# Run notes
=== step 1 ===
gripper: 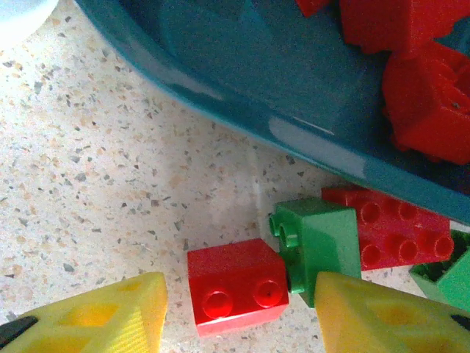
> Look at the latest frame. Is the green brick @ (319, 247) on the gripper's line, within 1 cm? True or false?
false
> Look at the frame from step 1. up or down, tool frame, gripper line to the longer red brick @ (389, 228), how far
up by 0.6 cm
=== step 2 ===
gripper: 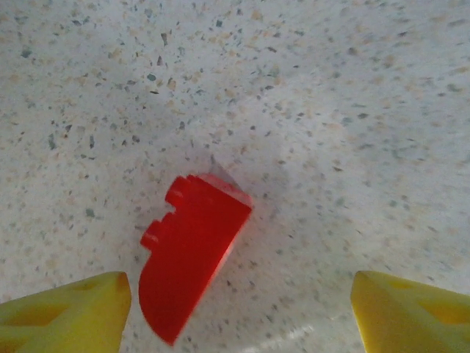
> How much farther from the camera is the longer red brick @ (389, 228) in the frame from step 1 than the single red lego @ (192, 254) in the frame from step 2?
2.8 cm
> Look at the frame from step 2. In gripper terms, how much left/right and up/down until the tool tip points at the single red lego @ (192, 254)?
left by 1.4 cm, up by 1.7 cm
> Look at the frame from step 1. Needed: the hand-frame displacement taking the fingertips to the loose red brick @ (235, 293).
left by 0.2 cm, down by 0.1 cm, back by 0.2 cm
